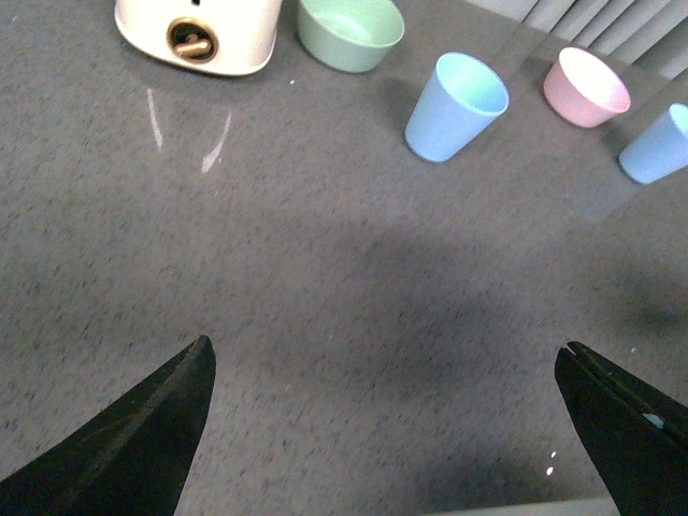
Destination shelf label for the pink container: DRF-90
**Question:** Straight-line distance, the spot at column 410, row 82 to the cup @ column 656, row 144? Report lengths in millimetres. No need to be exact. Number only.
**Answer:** 315

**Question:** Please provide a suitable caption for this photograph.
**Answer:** Pastel-coloured cups and bowls stand beside a cream appliance on a dark surface, viewed from between two black gripper fingers.

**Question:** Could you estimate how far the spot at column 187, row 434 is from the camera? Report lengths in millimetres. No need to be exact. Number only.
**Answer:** 87

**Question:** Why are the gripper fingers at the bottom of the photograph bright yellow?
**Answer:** The gripper fingers are not yellow; they are black.

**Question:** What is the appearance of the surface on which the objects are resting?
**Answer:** Dark grey with small pale speckles.

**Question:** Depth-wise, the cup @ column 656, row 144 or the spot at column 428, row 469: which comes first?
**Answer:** spot at column 428, row 469

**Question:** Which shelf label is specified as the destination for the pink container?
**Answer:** The specified destination shelf label is DRF-90.

